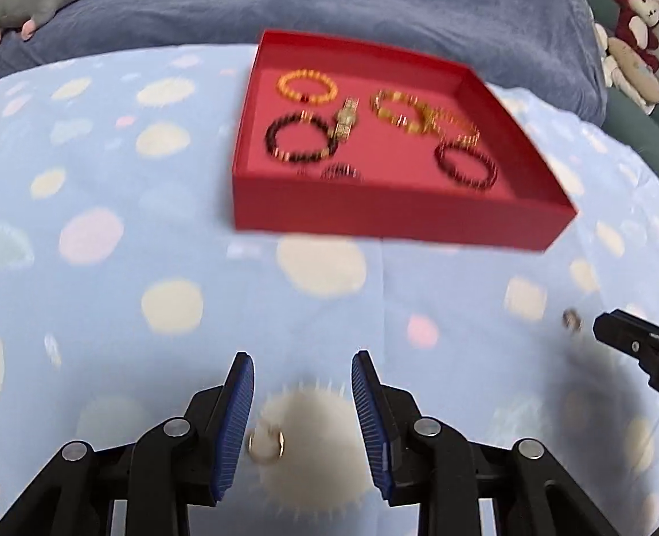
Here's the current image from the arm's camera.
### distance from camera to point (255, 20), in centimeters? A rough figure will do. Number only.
67

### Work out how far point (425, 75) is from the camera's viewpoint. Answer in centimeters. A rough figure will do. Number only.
36

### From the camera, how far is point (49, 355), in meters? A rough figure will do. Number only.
0.14

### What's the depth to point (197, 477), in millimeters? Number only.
62

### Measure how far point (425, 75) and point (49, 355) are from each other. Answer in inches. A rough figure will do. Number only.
17

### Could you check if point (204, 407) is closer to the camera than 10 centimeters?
yep

